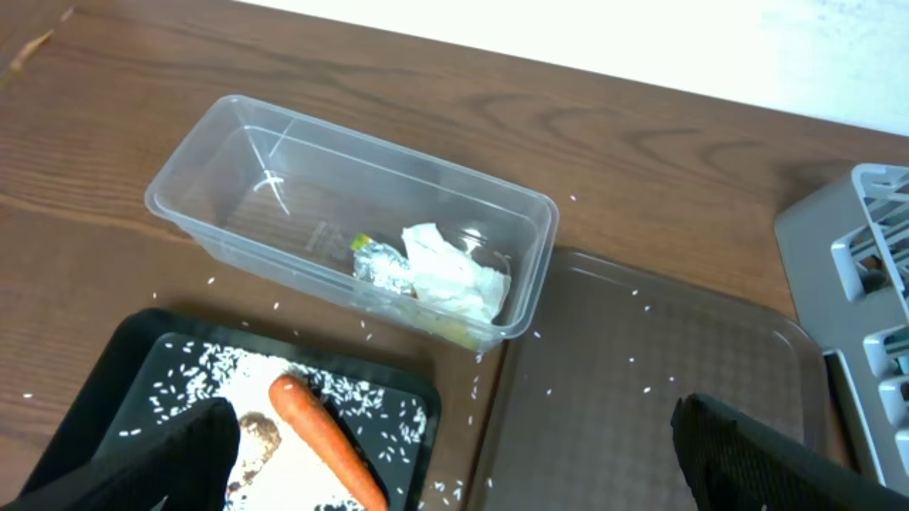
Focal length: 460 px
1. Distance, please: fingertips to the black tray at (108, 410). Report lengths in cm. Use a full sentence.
The black tray at (108, 410) is located 40.3 cm from the end effector's fingertips.
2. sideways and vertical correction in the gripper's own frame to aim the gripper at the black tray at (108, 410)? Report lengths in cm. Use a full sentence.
The sideways and vertical offset from the gripper's axis to the black tray at (108, 410) is 28.2 cm left and 20.3 cm down.
